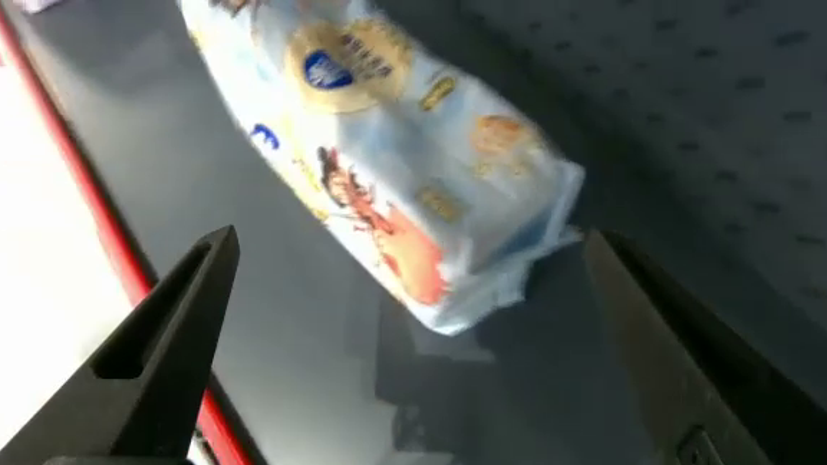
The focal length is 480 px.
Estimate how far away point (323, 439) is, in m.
0.25
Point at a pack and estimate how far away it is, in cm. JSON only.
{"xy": [389, 158], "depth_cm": 19.2}
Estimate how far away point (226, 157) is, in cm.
32.1
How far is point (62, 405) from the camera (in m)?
0.08
